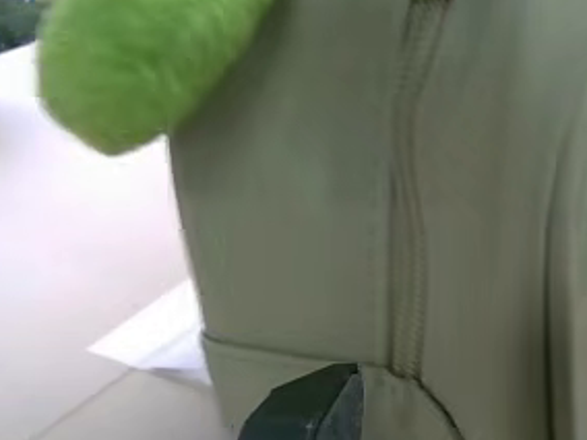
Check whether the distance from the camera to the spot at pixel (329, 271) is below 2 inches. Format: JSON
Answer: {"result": false}
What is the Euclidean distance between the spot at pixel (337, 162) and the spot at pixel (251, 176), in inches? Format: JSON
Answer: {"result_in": 0.7}
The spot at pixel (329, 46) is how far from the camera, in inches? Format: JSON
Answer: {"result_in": 4.8}
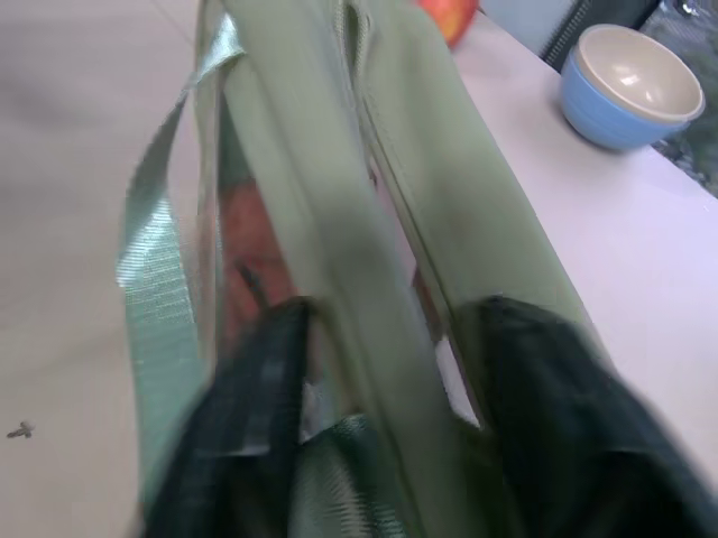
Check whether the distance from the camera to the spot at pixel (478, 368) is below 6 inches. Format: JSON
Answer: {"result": true}
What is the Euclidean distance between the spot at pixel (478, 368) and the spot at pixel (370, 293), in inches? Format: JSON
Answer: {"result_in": 1.1}
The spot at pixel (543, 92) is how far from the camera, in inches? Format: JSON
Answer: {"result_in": 19.4}
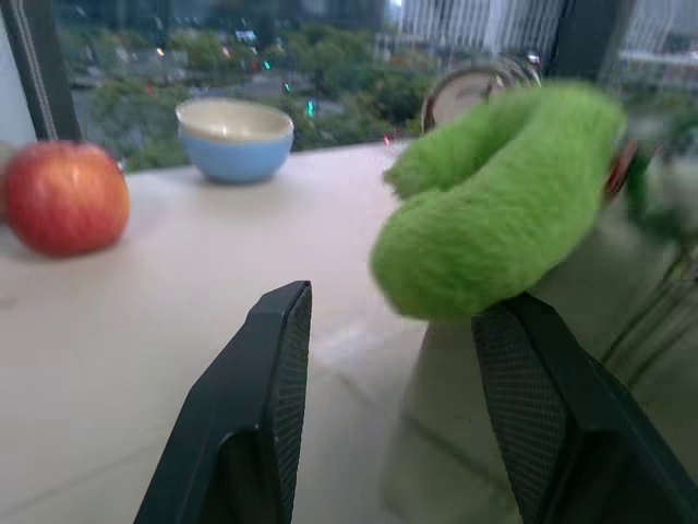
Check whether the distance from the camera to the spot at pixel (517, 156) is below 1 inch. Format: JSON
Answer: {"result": false}
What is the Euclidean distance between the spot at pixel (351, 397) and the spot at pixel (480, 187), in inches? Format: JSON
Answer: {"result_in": 7.2}
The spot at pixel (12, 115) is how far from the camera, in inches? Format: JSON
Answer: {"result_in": 21.5}
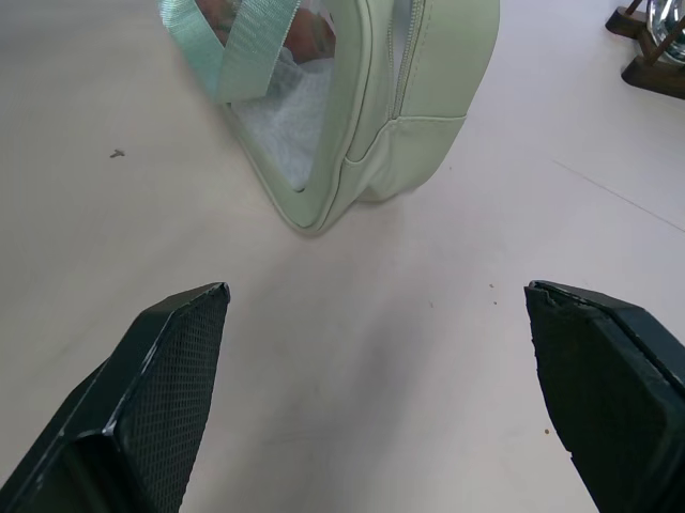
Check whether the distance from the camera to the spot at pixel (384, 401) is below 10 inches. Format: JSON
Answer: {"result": true}
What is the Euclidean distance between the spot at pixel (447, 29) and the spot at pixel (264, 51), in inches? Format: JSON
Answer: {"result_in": 3.5}
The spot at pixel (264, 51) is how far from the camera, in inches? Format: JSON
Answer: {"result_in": 8.3}
